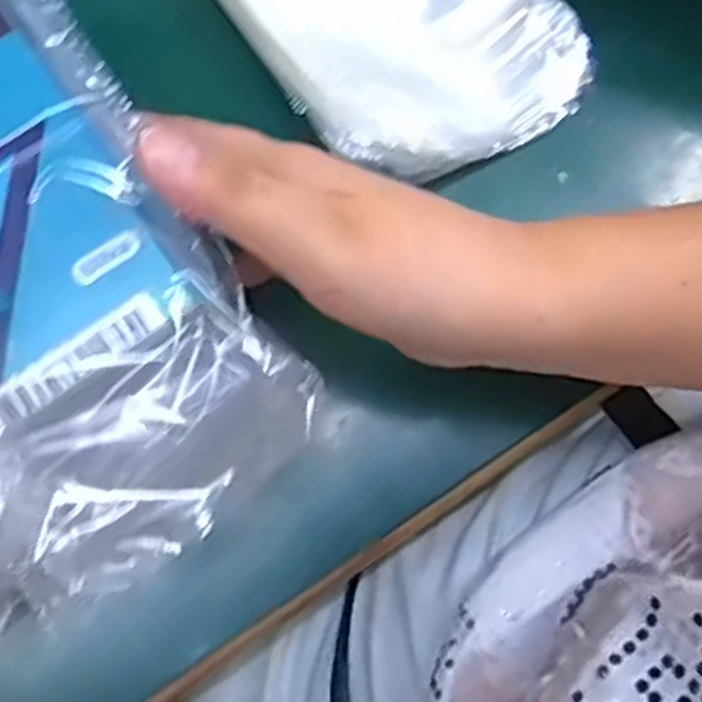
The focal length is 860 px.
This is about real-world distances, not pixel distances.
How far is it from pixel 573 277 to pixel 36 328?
0.151m

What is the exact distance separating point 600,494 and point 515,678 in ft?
0.242

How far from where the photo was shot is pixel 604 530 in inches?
13.25

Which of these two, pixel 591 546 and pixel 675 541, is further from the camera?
pixel 591 546

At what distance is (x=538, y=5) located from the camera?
13.67 inches

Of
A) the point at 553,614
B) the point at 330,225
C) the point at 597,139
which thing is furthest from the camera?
the point at 597,139

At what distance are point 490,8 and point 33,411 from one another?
9.66 inches

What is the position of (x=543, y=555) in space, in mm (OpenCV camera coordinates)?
(71, 74, 340)

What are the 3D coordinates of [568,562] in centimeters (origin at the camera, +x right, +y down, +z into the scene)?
(7.9, 7.5, 33.6)

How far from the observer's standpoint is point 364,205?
0.241 meters

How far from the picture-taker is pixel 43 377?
22.8cm

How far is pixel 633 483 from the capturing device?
34.1 centimetres

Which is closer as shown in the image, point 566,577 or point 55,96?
point 55,96

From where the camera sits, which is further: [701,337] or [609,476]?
[609,476]

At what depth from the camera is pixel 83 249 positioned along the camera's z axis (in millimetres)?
231

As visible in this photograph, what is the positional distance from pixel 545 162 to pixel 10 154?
0.219 metres

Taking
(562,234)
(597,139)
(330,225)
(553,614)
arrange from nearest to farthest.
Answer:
(330,225) < (562,234) < (553,614) < (597,139)

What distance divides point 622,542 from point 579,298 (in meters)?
0.121

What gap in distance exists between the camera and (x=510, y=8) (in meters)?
0.348

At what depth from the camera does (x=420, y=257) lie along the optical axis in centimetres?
23.9

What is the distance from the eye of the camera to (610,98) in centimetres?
36.4

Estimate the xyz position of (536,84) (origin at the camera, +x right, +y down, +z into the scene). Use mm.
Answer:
(76, -110, 345)

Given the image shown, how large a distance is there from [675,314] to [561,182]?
12.1 centimetres
